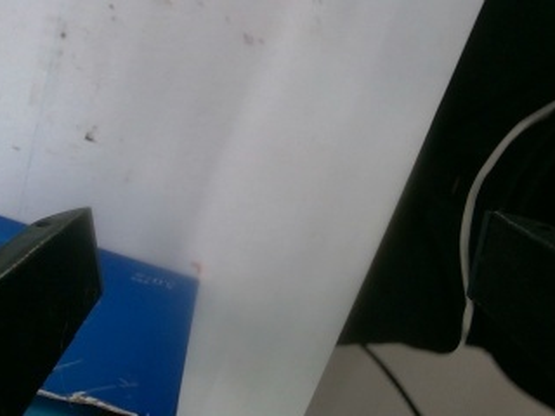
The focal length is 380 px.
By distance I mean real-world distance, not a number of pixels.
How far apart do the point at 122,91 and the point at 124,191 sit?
0.079 metres

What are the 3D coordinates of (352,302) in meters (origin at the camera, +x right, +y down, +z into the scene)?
(0.068, 0.086, 0.350)

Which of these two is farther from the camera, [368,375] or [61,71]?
[368,375]

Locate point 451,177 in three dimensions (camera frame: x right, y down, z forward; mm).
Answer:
(204, -36, 460)

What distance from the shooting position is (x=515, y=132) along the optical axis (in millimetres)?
415

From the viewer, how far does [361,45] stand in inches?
11.73

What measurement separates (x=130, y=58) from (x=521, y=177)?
0.392 metres

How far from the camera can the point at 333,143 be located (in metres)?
0.313

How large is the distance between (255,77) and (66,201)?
18.2 centimetres

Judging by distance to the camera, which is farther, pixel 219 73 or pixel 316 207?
pixel 316 207

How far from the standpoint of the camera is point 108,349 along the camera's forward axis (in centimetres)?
19.8

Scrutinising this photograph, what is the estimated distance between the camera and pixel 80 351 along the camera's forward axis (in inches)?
7.40

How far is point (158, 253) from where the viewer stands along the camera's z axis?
313mm

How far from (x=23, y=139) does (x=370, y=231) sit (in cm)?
29.3

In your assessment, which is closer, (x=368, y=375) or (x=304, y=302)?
(x=304, y=302)

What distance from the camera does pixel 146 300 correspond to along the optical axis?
0.257m

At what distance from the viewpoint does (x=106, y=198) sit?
29.6 cm

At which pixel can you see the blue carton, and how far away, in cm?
(130, 347), 20.8 cm
